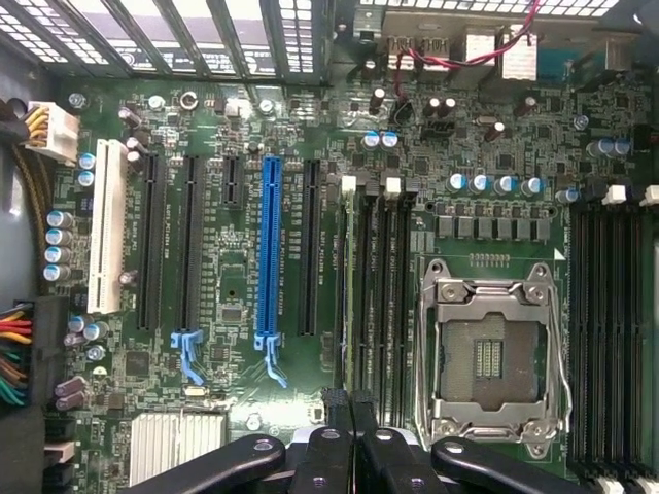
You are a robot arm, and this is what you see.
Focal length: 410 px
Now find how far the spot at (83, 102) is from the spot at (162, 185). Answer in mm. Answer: About 62 millimeters apart.
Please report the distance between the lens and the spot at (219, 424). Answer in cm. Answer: It's roughly 20.2 centimeters from the lens.
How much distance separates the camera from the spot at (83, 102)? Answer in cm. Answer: Estimated at 21.2 centimeters.
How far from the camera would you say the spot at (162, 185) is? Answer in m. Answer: It's roughly 0.210 meters from the lens.
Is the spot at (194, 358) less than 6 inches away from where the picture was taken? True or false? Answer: False
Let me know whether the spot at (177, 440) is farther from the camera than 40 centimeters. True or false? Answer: False
